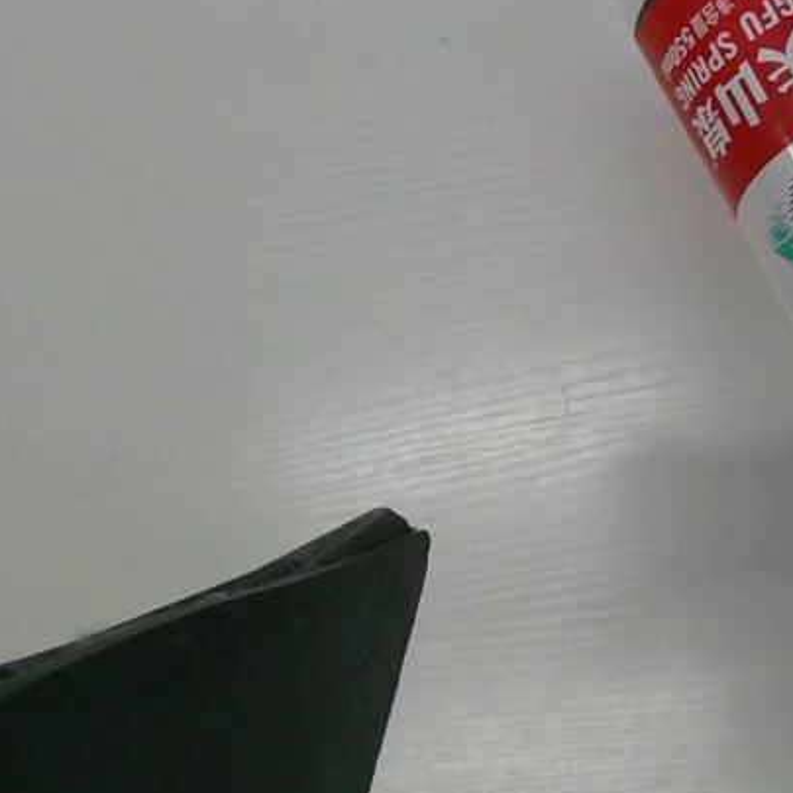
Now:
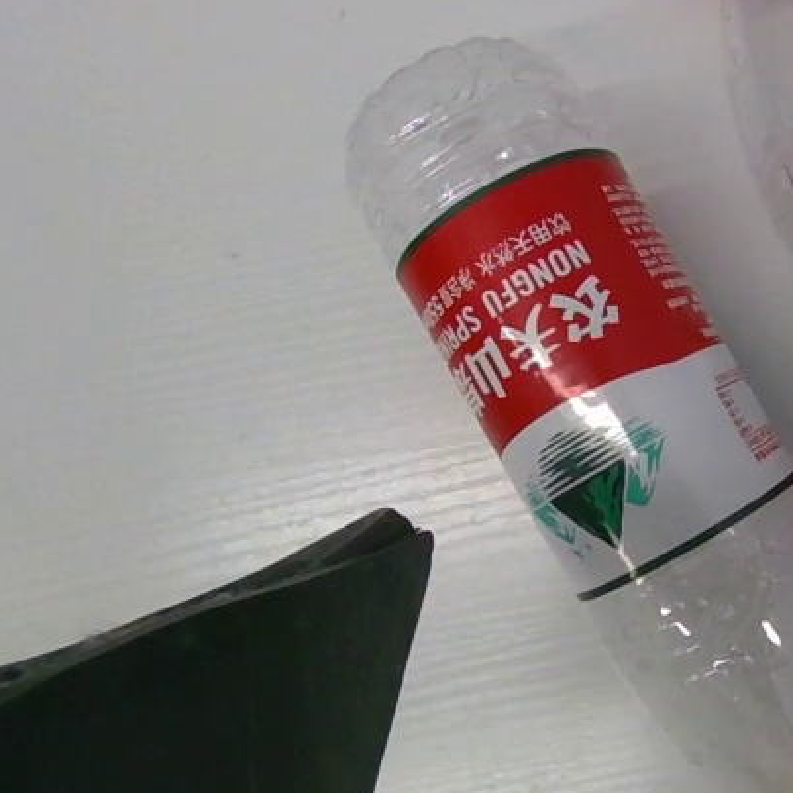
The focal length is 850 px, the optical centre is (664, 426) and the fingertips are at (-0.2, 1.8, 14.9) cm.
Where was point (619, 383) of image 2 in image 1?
out of view
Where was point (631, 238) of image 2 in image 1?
out of view
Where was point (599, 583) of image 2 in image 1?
out of view
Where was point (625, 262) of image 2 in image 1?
out of view
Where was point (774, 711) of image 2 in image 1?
out of view
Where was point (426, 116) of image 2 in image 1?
out of view
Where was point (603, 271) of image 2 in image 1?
out of view
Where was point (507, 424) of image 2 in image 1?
[756, 155]
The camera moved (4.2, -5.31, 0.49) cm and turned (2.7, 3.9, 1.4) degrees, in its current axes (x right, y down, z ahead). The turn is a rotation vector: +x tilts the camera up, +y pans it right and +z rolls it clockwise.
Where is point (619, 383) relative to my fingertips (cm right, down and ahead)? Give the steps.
In image 1: out of view, so can't triangulate
Depth by eye ≈ 18.4 cm
Right of the camera = (x − centre x) × depth / focal length = (619 − 664) × 18.4 / 850 = -1.0 cm
Down from the camera = (y − centre y) × depth / focal length = (383 − 426) × 18.4 / 850 = -0.9 cm
Offset = (right, down, depth) − fingertips = (-1.0, -0.9, 18.4) − (-0.2, 1.8, 14.9) = (-0.8, -2.7, 3.5) cm
Would the fingertips close on that exact spot? no
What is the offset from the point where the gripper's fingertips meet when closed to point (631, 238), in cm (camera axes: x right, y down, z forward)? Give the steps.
In image 1: out of view, so can't triangulate
Depth by eye ≈ 19.4 cm
Right of the camera = (x − centre x) × depth / focal length = (631 − 664) × 19.4 / 850 = -0.8 cm
Down from the camera = (y − centre y) × depth / focal length = (238 − 426) × 19.4 / 850 = -4.3 cm
Offset = (right, down, depth) − fingertips = (-0.8, -4.3, 19.4) − (-0.2, 1.8, 14.9) = (-0.6, -6.1, 4.5) cm
Would the fingertips close on that exact spot? no
